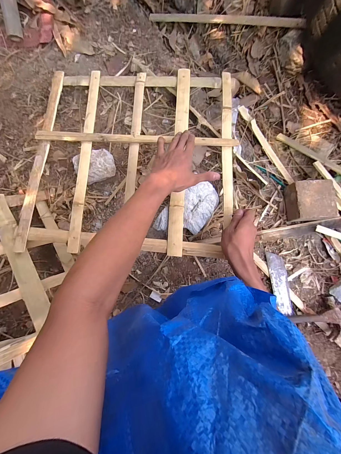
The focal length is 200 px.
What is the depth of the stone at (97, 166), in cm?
54.5
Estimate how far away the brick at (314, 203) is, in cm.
53.0
